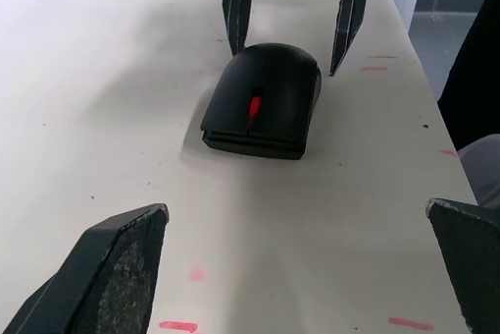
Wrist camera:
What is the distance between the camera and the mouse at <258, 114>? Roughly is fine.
Estimated at 20 cm.
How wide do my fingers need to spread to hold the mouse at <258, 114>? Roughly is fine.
Close to 6 cm.
